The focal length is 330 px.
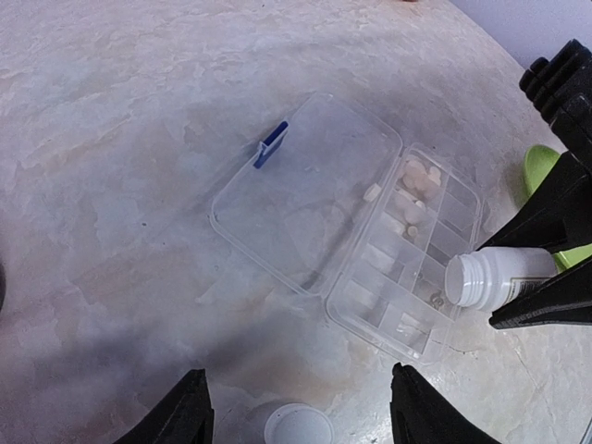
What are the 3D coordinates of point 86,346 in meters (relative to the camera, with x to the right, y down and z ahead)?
(-0.095, 0.056, 0.119)

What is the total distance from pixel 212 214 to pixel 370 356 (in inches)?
4.23

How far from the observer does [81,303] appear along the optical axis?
12.6 cm

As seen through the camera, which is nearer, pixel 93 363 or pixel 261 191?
pixel 93 363

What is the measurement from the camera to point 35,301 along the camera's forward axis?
0.119 metres

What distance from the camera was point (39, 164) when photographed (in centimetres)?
14.8

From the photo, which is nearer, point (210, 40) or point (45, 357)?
point (45, 357)

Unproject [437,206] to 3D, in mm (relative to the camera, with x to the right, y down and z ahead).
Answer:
(94, -11, 206)

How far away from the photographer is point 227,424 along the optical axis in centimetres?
12.1

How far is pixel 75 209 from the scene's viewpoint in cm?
14.4

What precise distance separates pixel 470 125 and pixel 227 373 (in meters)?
0.280

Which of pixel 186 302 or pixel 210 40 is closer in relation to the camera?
pixel 186 302

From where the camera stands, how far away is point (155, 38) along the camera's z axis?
21.5 cm

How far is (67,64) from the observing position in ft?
0.604

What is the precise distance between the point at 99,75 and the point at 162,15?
9.3 cm

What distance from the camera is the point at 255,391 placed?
0.430 ft

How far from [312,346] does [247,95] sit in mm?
161
